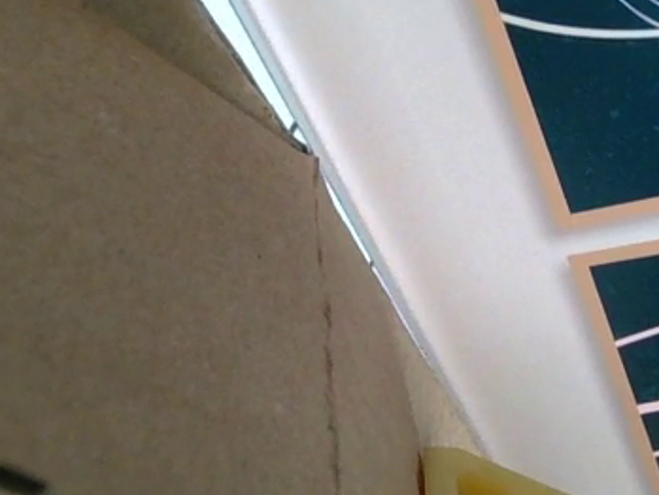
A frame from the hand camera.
Which lies at the greater depth: the surface at (610,233) or the surface at (650,467)? Farther: the surface at (650,467)
Can you tell me which is farther away, the surface at (544,375) or the surface at (416,25)? Probably the surface at (544,375).
Straight-line distance, the surface at (605,282) to the surface at (610,233) (cm)? I'd say 4.0 cm.
Camera distance of the surface at (584,444) (cm)? Depth: 57.3 cm.
Please tell me the depth of the surface at (376,186) as seen from the camera. Answer in cm. Depth: 45.6 cm.
From the camera, how far is the surface at (605,282) (cm)? I'd say 46.5 cm.
Length of the straight line joining the surface at (376,186) and the surface at (650,467) (cm)? My estimate is 32.8 cm.
